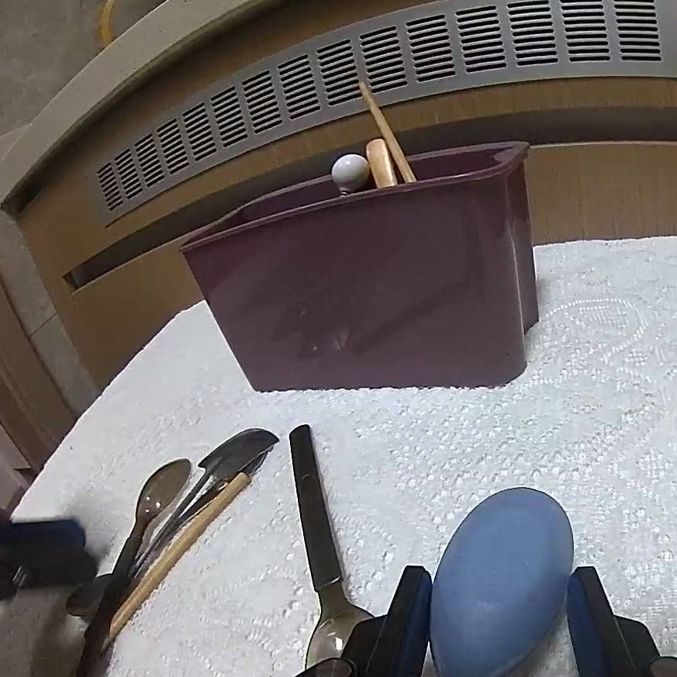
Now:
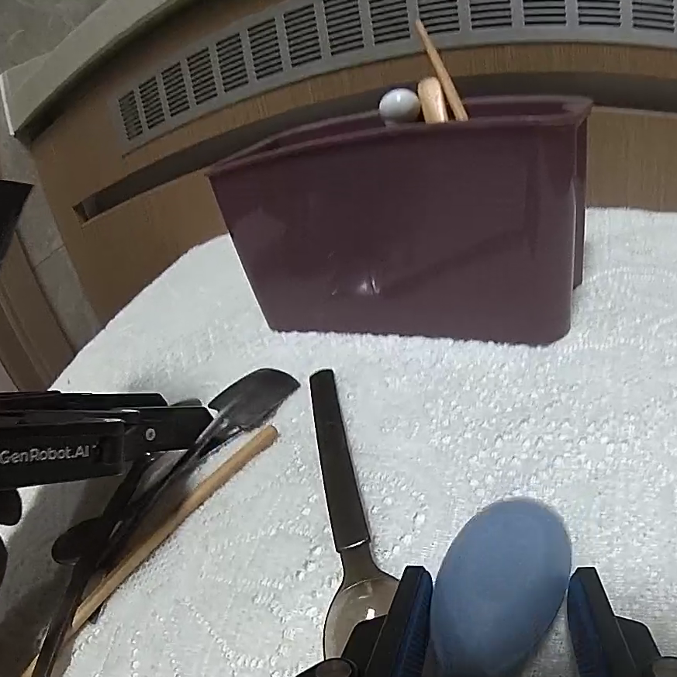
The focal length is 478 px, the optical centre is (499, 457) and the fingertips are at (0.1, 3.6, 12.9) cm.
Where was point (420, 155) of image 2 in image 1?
[371, 217]
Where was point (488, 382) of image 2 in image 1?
[450, 426]
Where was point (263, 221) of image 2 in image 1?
[235, 289]
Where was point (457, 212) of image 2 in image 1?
[408, 269]
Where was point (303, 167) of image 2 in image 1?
[267, 237]
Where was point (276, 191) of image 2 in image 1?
[245, 260]
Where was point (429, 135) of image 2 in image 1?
[375, 199]
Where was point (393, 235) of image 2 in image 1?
[356, 293]
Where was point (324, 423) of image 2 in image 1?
[302, 475]
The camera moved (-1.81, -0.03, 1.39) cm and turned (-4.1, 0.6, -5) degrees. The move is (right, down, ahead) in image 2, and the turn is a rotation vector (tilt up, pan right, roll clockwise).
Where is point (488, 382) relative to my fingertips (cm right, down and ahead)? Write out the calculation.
In image 1: (450, 426)
Lens distortion: small
Without the rotation = (450, 426) rotated by (4.1, -0.6, 5) degrees = (449, 387)
Parallax in x = 449 - 488 = -39 px
Pixels from centre = 449 - 499 = -50 px
Depth = (focal length * move right - pixels from centre * move ahead) / parallax = (478 * (-1.81) - (-50) * 1.39) / (-39) = (-865.18 - (-69.5)) / (-39) = -795.68 / (-39) = 20.4 cm
Right of the camera = (x - centre x) * depth / focal length = (488 - 499) * 20.4 / 478 = -0.5 cm
Down from the camera = (y - centre y) * depth / focal length = (382 - 457) * 20.4 / 478 = -3.2 cm
Offset = (right, down, depth) - fingertips = (-0.5, -3.2, 20.4) - (0.1, 3.6, 12.9) = (-0.6, -6.8, 7.5) cm
Between the fingers? no
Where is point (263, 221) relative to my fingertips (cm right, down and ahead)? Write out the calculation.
In image 1: (235, 289)
Lens distortion: large, but it mostly cancels out here
Without the rotation = (235, 289) rotated by (4.1, -0.6, 5) degrees = (238, 225)
Parallax in x = 238 - 263 = -25 px
Pixels from centre = 238 - 499 = -261 px
Depth = (focal length * move right - pixels from centre * move ahead) / parallax = (478 * (-1.81) - (-261) * 1.39) / (-25) = (-865.18 - (-362.79)) / (-25) = -502.39 / (-25) = 20.1 cm
Right of the camera: about -12.1 cm
Down from the camera: about -12.1 cm
Offset = (right, down, depth) - fingertips = (-12.1, -12.1, 20.1) - (0.1, 3.6, 12.9) = (-12.2, -15.7, 7.2) cm
Between the fingers? no
